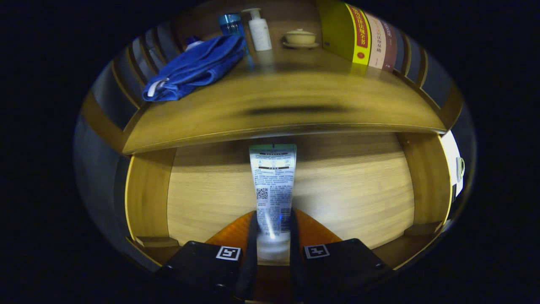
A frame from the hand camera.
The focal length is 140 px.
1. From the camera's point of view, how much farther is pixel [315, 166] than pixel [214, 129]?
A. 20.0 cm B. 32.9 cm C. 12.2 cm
C.
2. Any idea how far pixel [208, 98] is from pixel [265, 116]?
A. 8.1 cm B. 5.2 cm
A.
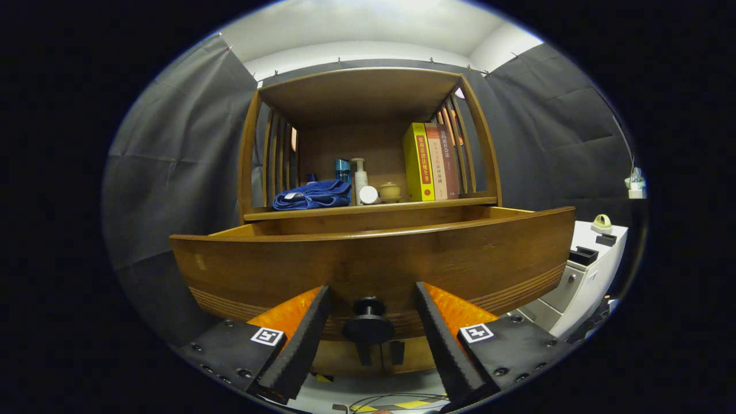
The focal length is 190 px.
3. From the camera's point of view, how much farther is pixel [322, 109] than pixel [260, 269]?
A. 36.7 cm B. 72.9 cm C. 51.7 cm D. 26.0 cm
A.
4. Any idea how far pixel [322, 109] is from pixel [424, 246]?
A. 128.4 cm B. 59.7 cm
B.
